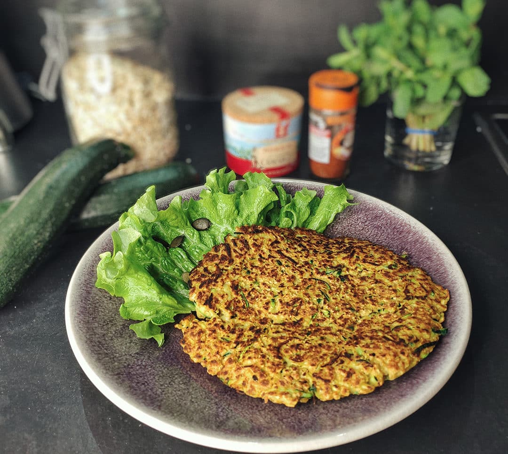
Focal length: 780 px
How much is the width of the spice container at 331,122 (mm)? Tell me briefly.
Width-wise, the spice container at 331,122 comes in at 41 millimeters.

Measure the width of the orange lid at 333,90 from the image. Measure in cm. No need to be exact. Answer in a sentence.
To fit around the orange lid at 333,90, the fingers should spread 4 centimeters.

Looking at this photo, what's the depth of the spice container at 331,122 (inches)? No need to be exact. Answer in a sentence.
The distance from the camera to the spice container at 331,122 is 28 inches.

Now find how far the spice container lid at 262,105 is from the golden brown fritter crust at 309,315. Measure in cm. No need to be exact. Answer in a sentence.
The straight-line distance between the golden brown fritter crust at 309,315 and the spice container lid at 262,105 is 26 centimeters.

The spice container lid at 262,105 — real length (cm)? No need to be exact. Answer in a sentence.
The length of the spice container lid at 262,105 is about 8 centimeters.

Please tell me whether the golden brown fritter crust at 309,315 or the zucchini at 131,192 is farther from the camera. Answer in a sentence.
In terms of distance to the camera, between the golden brown fritter crust at 309,315 and the zucchini at 131,192 the larger belongs to the zucchini.

